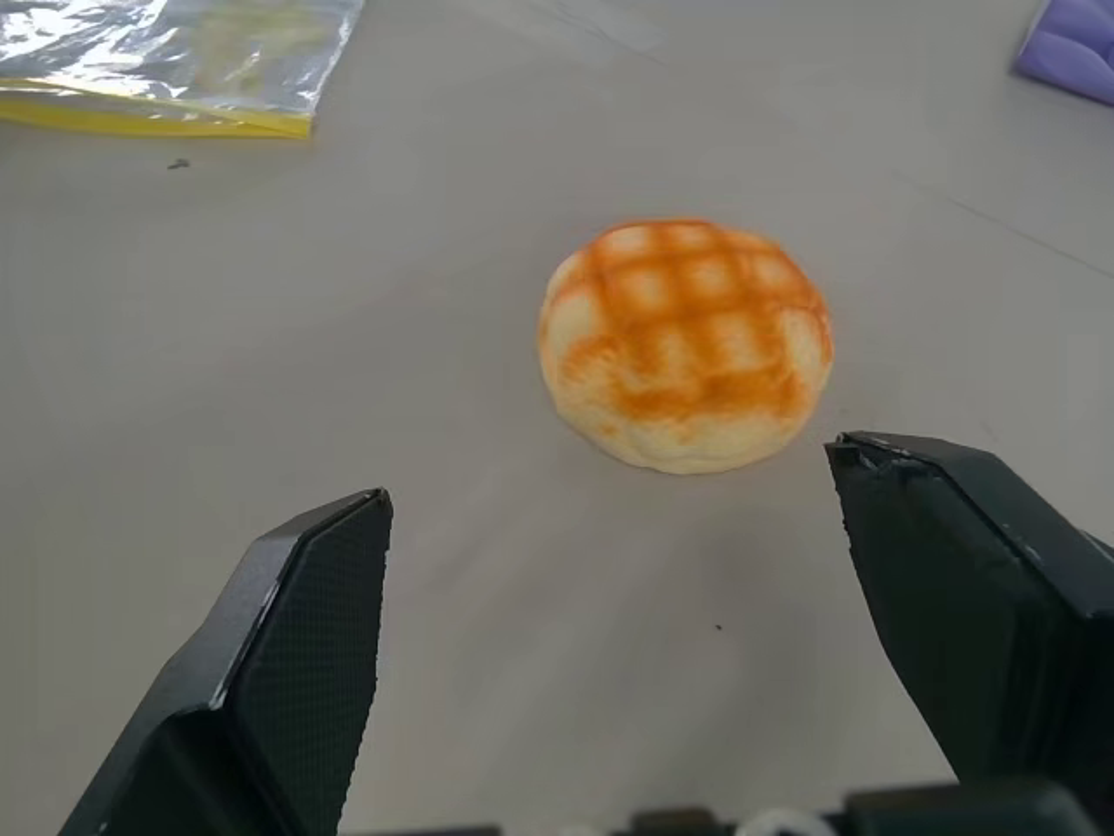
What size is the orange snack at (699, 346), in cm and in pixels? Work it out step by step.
Actual size ≈ 8.5 cm
Opposite edges: (538, 346), (831, 346)
Size in pixels = 831 - 538 = 293 px
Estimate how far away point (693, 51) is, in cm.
34.8
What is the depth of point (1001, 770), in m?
0.06
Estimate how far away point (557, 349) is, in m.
0.19
